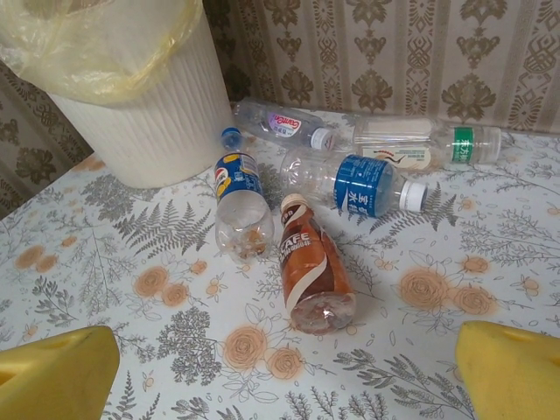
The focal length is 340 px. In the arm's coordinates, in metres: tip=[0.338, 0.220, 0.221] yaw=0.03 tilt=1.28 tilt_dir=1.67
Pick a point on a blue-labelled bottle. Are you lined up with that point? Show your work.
Blue-labelled bottle: pixel (359, 184)
Going straight down, the gripper lands: below the image
Error right in the image ≈ 0.050 m
Error up in the image ≈ 0.233 m
Image right, in the arm's axes = (cos(yaw), sin(yaw)) = (cos(0.03), sin(0.03)) = (1.000, 0.030)
Image up, in the arm's axes = (-sin(yaw), cos(yaw)) = (-0.030, 1.000)
Move = error right × image right + error up × image up = 0.050 × (1.000, 0.030) + 0.233 × (-0.030, 1.000) = (0.043, 0.235) m
New position = tip + move = (0.338, 0.220) + (0.043, 0.235) = (0.381, 0.455) m
Distance to move = √(0.043² + 0.235²) = 0.239 m
Lined up (within 0.02 m)? 0.239 ≥ 0.02, so no
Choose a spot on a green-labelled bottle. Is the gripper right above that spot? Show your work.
Green-labelled bottle: pixel (433, 144)
Going straight down, the gripper lands: below the image
Error right in the image ≈ 0.144 m
Error up in the image ≈ 0.292 m
Image right, in the arm's axes = (cos(yaw), sin(yaw)) = (cos(0.03), sin(0.03)) = (1.000, 0.030)
Image up, in the arm's axes = (-sin(yaw), cos(yaw)) = (-0.030, 1.000)
Move = error right × image right + error up × image up = 0.144 × (1.000, 0.030) + 0.292 × (-0.030, 1.000) = (0.135, 0.296) m
New position = tip + move = (0.338, 0.220) + (0.135, 0.296) = (0.473, 0.516) m
Distance to move = √(0.135² + 0.296²) = 0.325 m
Lined up (within 0.02 m)? 0.325 ≥ 0.02, so no
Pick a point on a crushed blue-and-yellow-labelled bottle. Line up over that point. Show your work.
Crushed blue-and-yellow-labelled bottle: pixel (238, 206)
Going straight down, the gripper lands: below the image
Error right in the image ≈ -0.077 m
Error up in the image ≈ 0.224 m
Image right, in the arm's axes = (cos(yaw), sin(yaw)) = (cos(0.03), sin(0.03)) = (1.000, 0.030)
Image up, in the arm's axes = (-sin(yaw), cos(yaw)) = (-0.030, 1.000)
Move = error right × image right + error up × image up = -0.077 × (1.000, 0.030) + 0.224 × (-0.030, 1.000) = (-0.084, 0.222) m
New position = tip + move = (0.338, 0.220) + (-0.084, 0.222) = (0.254, 0.442) m
Distance to move = √((-0.084)² + 0.222²) = 0.237 m
Already lined up (within 0.02 m)? 0.237 ≥ 0.02, so no
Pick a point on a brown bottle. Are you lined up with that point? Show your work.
Brown bottle: pixel (311, 276)
Going straight down, the gripper lands: below the image
Error right in the image ≈ -0.007 m
Error up in the image ≈ 0.123 m
Image right, in the arm's axes = (cos(yaw), sin(yaw)) = (cos(0.03), sin(0.03)) = (1.000, 0.030)
Image up, in the arm's axes = (-sin(yaw), cos(yaw)) = (-0.030, 1.000)
Move = error right × image right + error up × image up = -0.007 × (1.000, 0.030) + 0.123 × (-0.030, 1.000) = (-0.011, 0.123) m
New position = tip + move = (0.338, 0.220) + (-0.011, 0.123) = (0.327, 0.343) m
Distance to move = √((-0.011)² + 0.123²) = 0.123 m
Lined up (within 0.02 m)? 0.123 ≥ 0.02, so no
